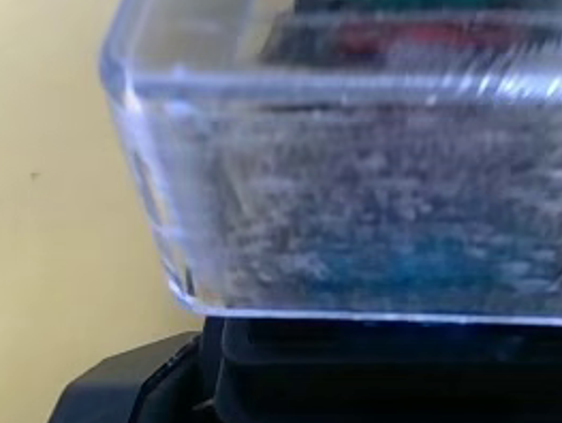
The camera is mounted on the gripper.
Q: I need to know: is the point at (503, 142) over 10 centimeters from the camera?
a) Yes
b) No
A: b) No
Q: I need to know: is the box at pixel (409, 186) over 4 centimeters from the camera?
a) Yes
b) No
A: a) Yes
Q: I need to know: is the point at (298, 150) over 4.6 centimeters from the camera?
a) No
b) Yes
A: b) Yes
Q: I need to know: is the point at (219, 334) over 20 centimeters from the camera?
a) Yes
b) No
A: b) No
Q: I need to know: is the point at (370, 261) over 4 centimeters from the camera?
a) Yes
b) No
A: a) Yes
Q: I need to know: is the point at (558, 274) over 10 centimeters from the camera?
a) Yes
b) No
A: b) No
